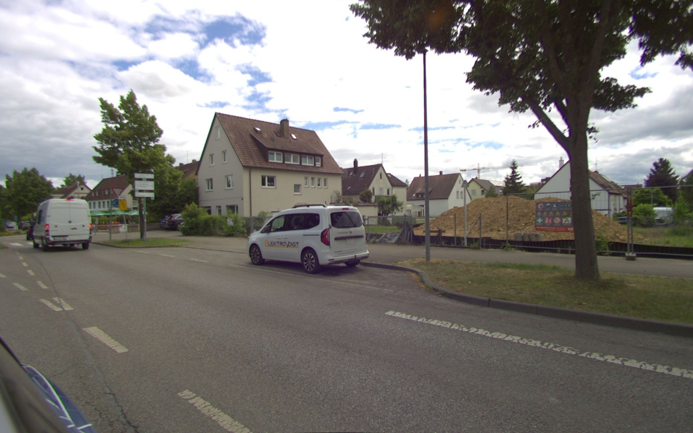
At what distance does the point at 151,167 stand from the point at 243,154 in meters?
15.4

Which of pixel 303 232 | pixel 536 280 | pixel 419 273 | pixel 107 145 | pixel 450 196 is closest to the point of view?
pixel 536 280

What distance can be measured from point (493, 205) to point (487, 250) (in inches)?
633

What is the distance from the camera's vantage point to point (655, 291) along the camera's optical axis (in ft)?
19.0

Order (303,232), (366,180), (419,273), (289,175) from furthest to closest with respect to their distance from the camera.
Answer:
(366,180), (289,175), (303,232), (419,273)

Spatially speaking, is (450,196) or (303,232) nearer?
(303,232)

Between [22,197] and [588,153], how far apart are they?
77.5 meters

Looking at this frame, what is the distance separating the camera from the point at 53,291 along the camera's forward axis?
7.89m

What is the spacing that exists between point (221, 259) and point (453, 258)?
27.2 ft

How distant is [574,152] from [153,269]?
1142cm

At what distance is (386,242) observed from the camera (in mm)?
16161

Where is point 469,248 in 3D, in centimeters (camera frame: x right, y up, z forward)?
(484, -120, 1359)

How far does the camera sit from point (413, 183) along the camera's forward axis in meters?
74.7

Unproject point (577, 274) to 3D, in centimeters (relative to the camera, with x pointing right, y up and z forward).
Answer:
(442, -108, 673)

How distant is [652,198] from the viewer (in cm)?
4943

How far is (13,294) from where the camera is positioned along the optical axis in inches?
294

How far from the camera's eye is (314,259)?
31.2 feet

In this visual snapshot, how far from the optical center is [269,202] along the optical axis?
3839 centimetres

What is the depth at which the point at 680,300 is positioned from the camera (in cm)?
532

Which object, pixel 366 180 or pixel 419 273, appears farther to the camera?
pixel 366 180

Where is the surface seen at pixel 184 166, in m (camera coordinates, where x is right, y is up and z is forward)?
(-31.91, 9.73, 73.21)

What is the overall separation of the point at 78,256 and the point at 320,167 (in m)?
30.2

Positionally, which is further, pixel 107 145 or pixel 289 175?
pixel 289 175
